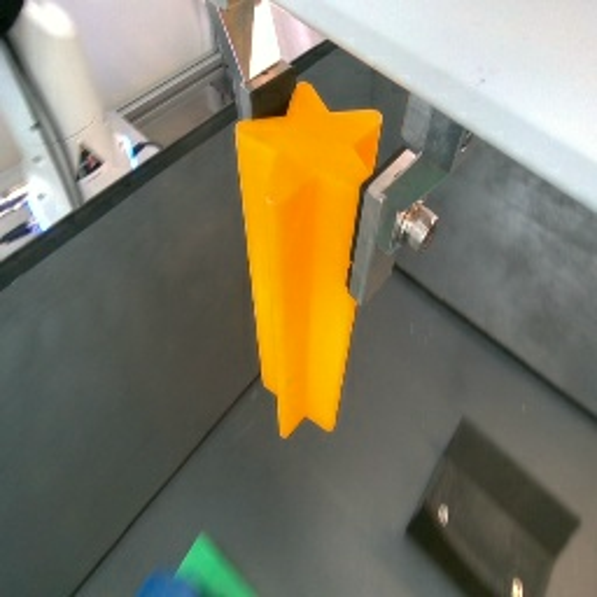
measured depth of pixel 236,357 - 44 centimeters.
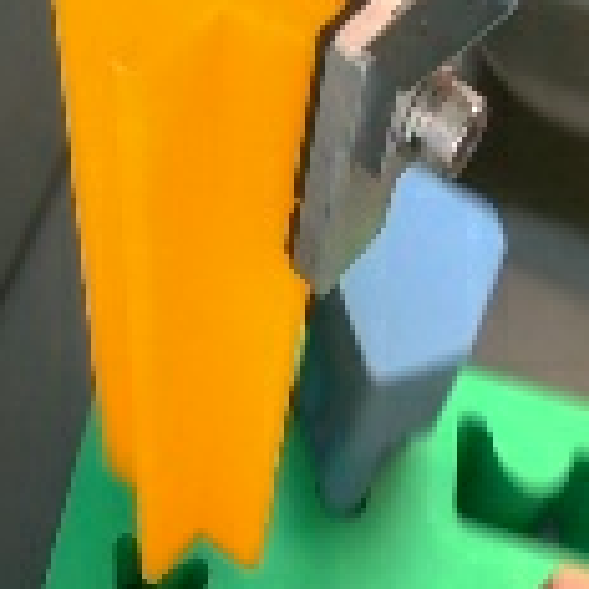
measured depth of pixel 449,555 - 33 centimeters.
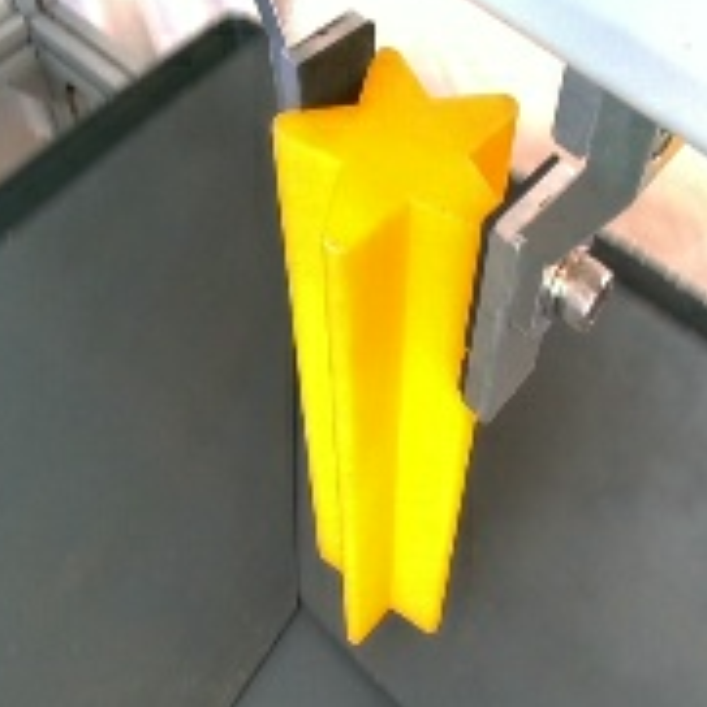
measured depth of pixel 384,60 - 15 centimeters.
